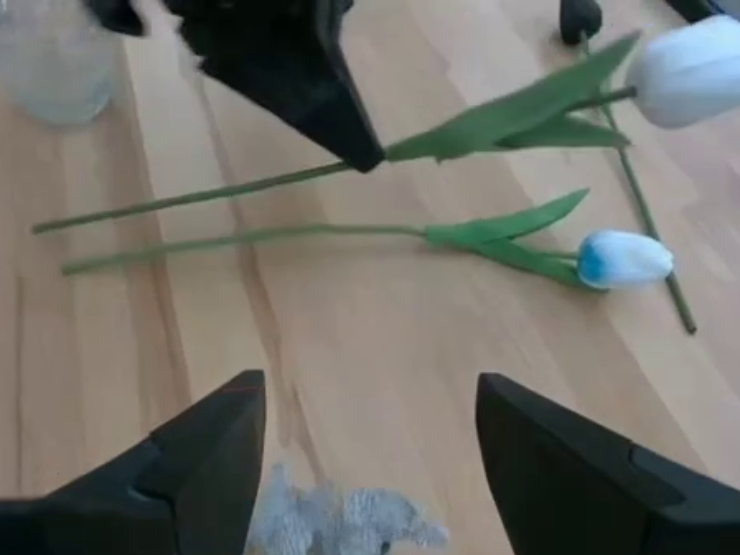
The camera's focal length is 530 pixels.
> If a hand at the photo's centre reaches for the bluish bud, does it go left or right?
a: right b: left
a
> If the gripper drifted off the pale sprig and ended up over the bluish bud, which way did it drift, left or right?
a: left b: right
b
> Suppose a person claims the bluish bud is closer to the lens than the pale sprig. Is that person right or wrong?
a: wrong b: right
a
